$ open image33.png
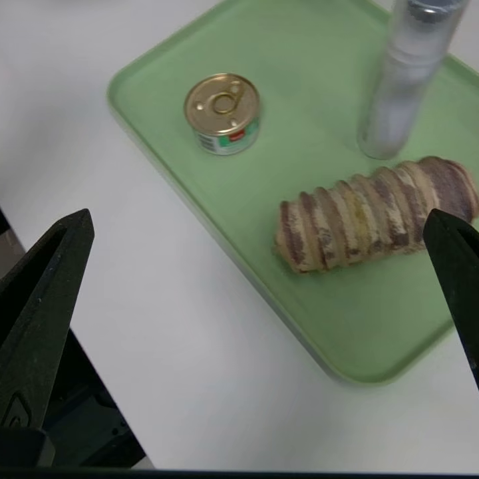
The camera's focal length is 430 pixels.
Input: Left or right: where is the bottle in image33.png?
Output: right
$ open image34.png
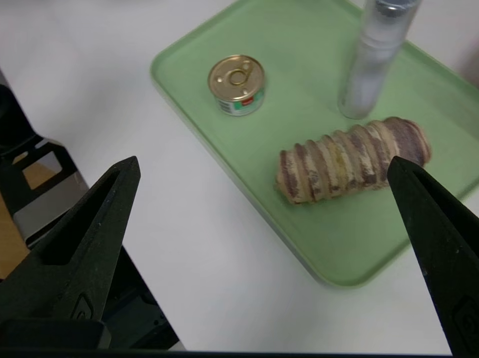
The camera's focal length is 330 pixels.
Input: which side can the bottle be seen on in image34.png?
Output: right
